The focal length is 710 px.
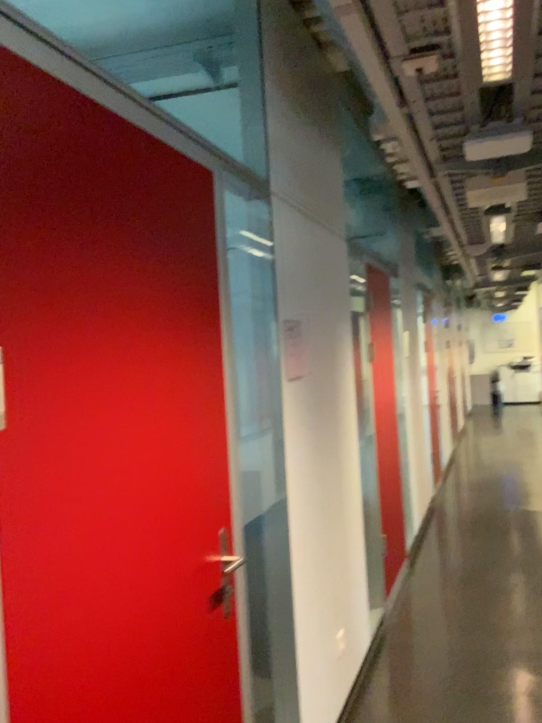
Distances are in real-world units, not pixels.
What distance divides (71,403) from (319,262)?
1990 millimetres

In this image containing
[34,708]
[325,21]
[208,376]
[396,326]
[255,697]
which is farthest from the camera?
[396,326]

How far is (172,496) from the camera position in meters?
1.64

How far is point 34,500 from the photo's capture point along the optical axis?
1.16 metres

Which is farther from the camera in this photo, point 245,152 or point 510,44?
point 245,152

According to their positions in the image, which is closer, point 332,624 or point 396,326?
point 332,624

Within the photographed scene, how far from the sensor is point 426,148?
2.65m

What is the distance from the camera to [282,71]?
2.70 meters

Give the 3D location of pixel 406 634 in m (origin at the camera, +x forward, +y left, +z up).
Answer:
(3.93, -0.74, -1.49)

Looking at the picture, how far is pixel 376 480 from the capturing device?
4385 millimetres

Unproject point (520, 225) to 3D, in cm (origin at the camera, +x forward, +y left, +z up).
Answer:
(412, -145, 79)

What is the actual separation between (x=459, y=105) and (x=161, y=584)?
5.37 feet

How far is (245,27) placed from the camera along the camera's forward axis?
248 centimetres

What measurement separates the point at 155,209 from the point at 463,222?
278cm

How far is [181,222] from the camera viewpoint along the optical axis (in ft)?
5.80

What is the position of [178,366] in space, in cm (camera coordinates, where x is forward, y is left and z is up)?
(170, 22, -1)

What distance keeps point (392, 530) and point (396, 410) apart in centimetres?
78

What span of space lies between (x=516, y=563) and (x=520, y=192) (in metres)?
2.76

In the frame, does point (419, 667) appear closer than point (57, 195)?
No

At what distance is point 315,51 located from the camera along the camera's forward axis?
3145 millimetres

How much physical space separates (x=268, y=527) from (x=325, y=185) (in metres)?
1.66

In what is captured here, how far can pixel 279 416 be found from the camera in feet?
8.08

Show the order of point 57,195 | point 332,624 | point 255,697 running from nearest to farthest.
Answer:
point 57,195, point 255,697, point 332,624
